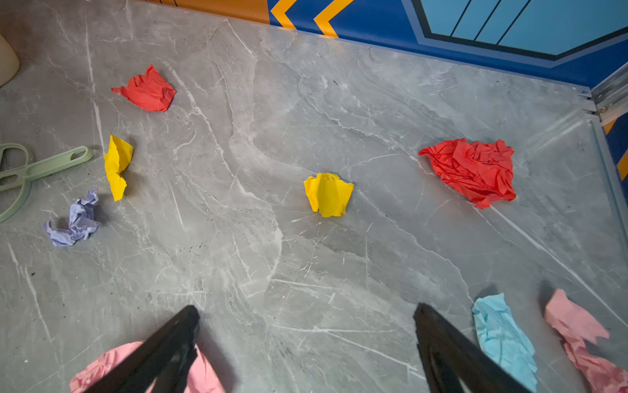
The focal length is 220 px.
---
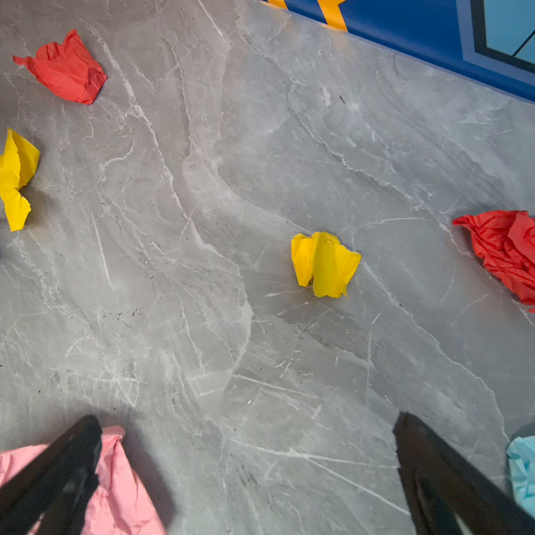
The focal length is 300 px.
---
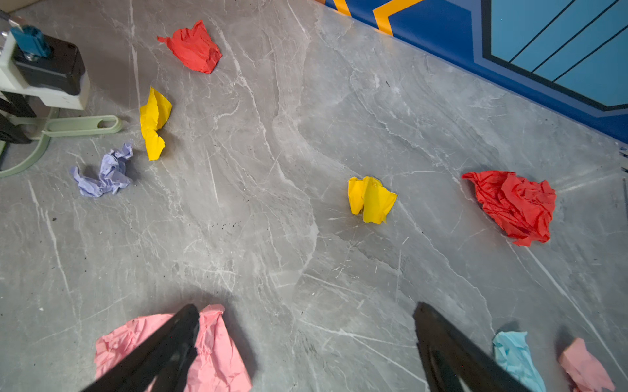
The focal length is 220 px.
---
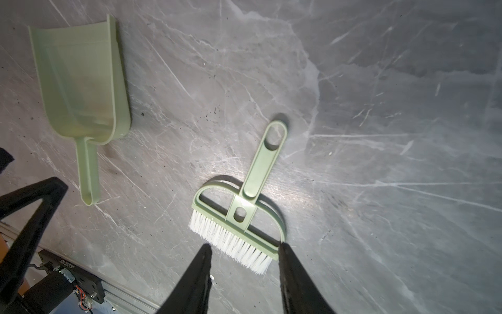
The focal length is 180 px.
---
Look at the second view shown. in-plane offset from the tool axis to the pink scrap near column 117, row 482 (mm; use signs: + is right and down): [-77, 108]
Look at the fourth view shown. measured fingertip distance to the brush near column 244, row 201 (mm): 81
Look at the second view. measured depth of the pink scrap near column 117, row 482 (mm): 182
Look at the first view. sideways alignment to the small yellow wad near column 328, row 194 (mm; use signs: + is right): 28
